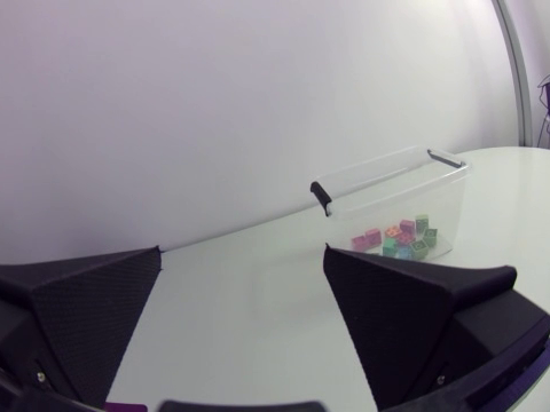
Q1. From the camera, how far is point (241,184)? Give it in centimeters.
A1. About 77.2 cm

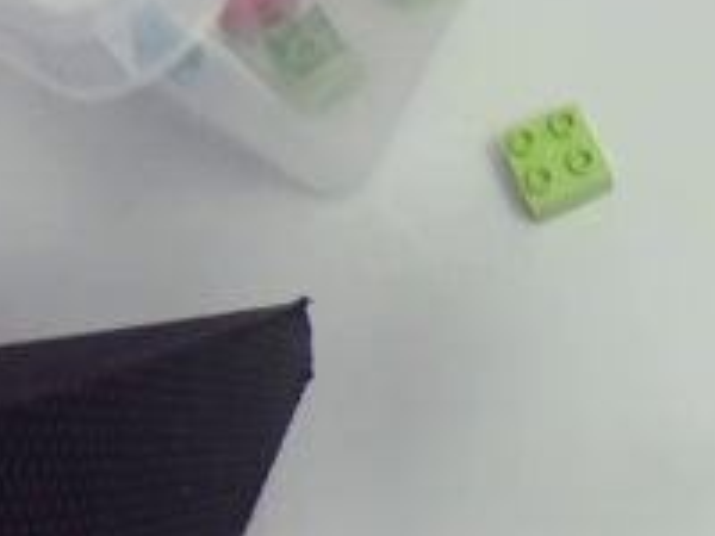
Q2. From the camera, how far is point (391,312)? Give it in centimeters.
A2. About 30.9 cm

